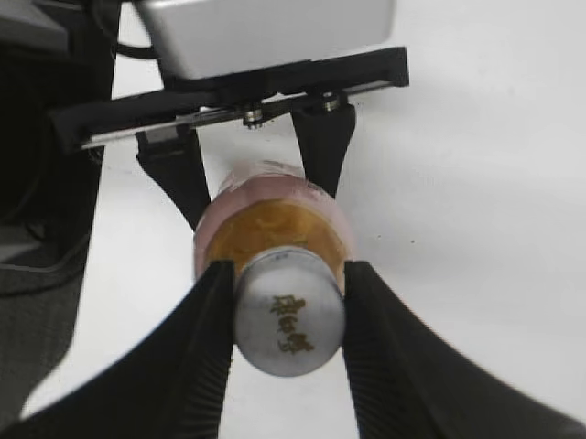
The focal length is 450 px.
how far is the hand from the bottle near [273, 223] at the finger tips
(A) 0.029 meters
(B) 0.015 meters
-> (A)
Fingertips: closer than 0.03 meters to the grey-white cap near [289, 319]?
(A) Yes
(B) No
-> (A)
